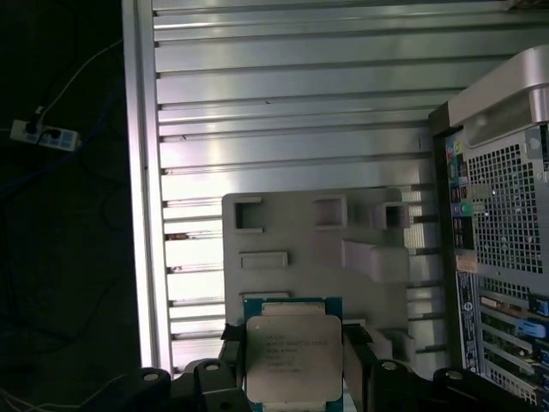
How far into the scene is the computer case near (497, 215), counting from the camera? 32.2 centimetres
Give the range difference of the power strip near (43, 132) relative to the table near (283, 112). 77.1 centimetres
How far does the camera sit from the cpu near (292, 355)? 14.5 centimetres
distance from camera to the spot at pixel (263, 277)? 40.1 centimetres
How far is the spot at pixel (87, 307) from where the picture was taken? 119.8 centimetres
Which is farther away in this picture, the spot at pixel (450, 65) or the spot at pixel (98, 23)? the spot at pixel (98, 23)
depth of the fixture plate near (317, 258) 40.5 centimetres
From where this photo was taken, how far away is the spot at pixel (328, 263)? 40.6 centimetres
